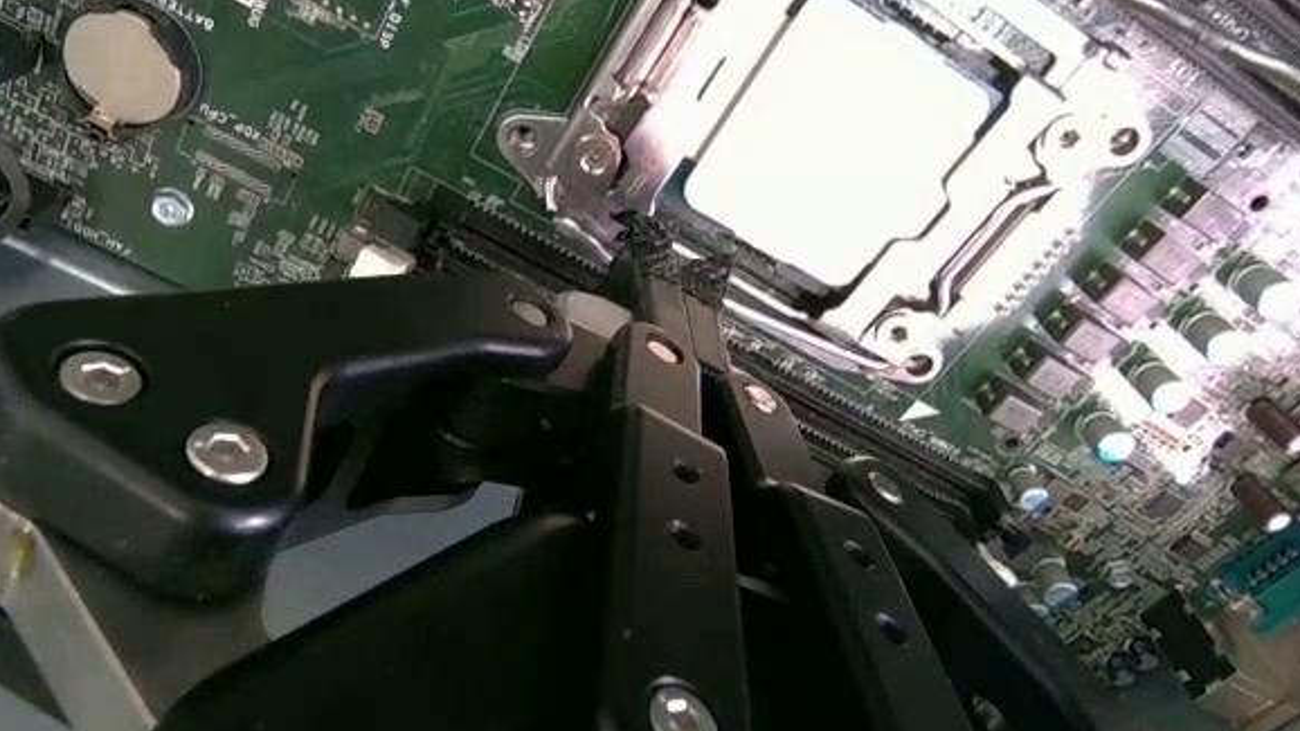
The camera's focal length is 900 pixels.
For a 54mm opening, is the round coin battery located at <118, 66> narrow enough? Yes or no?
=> Yes
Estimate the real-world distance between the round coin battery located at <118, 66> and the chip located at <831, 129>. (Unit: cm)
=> About 12.3cm
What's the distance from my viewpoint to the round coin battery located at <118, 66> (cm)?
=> About 15.2cm
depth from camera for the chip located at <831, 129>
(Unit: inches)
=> About 6.0in
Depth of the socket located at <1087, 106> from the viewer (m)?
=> About 0.155m
